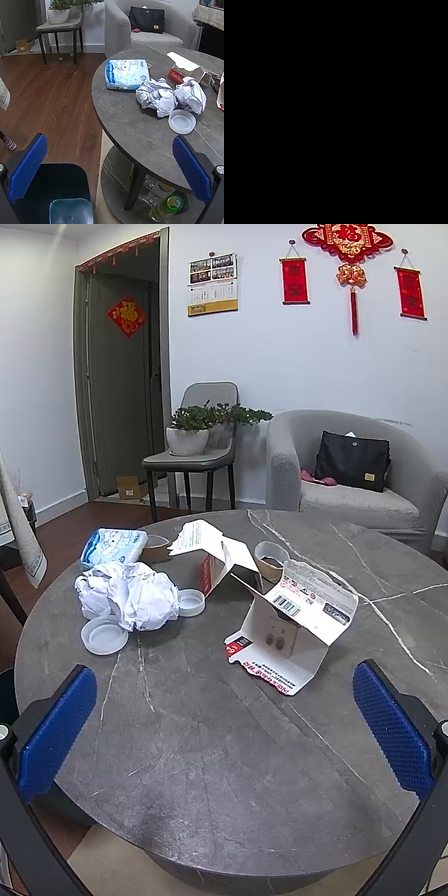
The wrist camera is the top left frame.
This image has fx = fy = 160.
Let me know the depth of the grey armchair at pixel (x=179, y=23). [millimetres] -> 1167mm.
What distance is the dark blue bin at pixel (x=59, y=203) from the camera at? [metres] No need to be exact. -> 0.50m.
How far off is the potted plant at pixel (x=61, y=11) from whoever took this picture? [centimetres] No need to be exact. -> 125cm.
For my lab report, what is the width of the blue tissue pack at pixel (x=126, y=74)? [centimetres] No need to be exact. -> 8cm.
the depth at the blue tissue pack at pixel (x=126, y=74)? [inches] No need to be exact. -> 11in.
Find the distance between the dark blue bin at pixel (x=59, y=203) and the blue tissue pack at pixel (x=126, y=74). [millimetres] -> 583mm.
